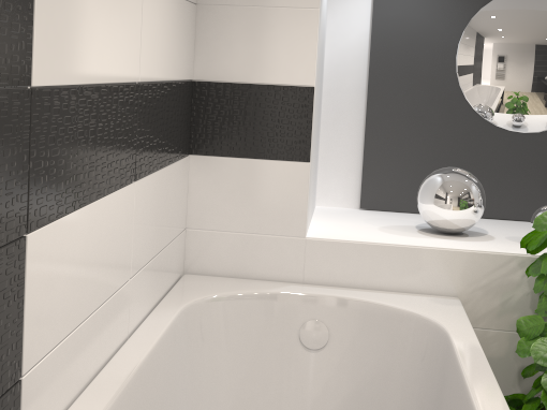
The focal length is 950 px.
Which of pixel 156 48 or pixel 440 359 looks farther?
pixel 440 359

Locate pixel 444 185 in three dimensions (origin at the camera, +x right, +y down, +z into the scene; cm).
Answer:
(65, -8, 372)

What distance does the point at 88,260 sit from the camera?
7.34ft

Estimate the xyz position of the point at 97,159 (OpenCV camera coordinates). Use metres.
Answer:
(-0.42, -0.11, 2.24)

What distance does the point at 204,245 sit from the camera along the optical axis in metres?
3.59

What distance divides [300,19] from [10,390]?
81.0 inches

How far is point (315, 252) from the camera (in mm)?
3558

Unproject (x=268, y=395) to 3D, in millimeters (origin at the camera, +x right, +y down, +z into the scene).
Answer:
(-20, 673, 3424)

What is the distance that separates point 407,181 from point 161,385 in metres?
1.92

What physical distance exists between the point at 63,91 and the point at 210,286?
159 cm

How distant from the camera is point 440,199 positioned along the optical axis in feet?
12.2

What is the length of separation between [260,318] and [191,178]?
1.91 feet

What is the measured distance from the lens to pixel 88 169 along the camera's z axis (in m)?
2.18

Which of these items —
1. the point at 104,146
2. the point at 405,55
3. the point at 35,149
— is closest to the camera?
the point at 35,149

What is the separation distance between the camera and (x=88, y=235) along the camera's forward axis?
2.22 meters

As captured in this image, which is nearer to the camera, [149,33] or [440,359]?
[149,33]

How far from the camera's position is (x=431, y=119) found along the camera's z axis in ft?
14.0

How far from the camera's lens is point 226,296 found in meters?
3.34

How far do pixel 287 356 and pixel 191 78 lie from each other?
3.48 ft

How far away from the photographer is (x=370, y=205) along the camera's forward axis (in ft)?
14.2

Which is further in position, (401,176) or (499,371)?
(401,176)

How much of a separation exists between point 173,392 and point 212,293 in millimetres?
500

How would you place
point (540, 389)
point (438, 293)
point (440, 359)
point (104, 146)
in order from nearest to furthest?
1. point (104, 146)
2. point (440, 359)
3. point (540, 389)
4. point (438, 293)
